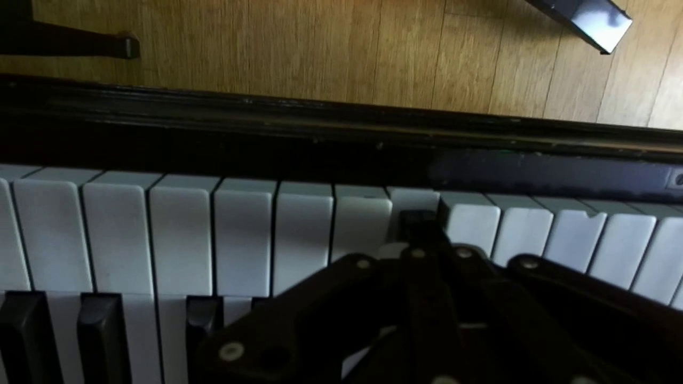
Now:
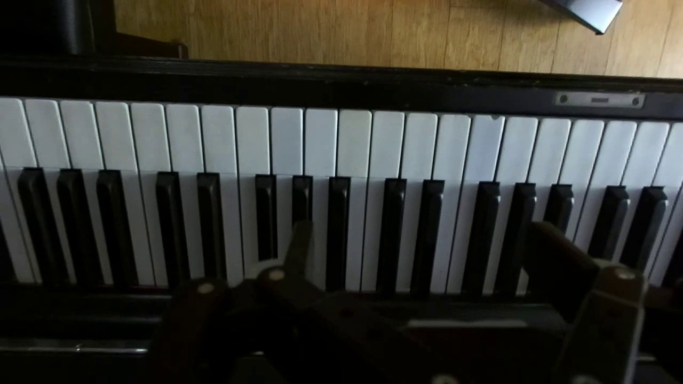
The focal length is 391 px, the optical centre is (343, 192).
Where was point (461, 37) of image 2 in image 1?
[455, 48]
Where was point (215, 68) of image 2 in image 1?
[122, 108]
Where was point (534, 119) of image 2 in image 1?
[650, 216]
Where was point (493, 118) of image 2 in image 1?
[588, 214]
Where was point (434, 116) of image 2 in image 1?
[495, 208]
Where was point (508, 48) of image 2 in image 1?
[504, 62]
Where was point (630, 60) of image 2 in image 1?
[630, 82]
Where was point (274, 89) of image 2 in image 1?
[224, 152]
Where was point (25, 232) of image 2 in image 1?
out of view
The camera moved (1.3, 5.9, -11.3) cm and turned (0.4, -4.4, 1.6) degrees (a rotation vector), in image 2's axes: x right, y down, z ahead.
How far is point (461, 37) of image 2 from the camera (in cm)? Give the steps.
Same point in image 1: (455, 48)
Lens distortion: small
With the camera's turn undone = (455, 48) rotated by (-0.4, 4.4, -1.6) degrees = (484, 44)
Disparity in x = 484 − 461 = 23 px
Pixels from centre = 484 − 343 = 141 px
Depth = (focal length × move right − pixels from centre × move ahead) / disparity = (391 × 1.3 − 141 × (-11.3)) / 23 = (508.3 − (-1593.3)) / 23 = 2101.6 / 23 = 91.4 cm
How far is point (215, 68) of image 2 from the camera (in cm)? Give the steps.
Same point in image 1: (122, 108)
Lens distortion: small
With the camera's turn undone = (122, 108) rotated by (-0.4, 4.4, -1.6) degrees = (158, 120)
Disparity in x = 158 − 215 = -57 px
Pixels from centre = 158 − 343 = -185 px
Depth = (focal length × move right − pixels from centre × move ahead) / disparity = (391 × 1.3 − (-185) × (-11.3)) / (-57) = (508.3 − 2090.5) / (-57) = -1582.2 / (-57) = 27.8 cm
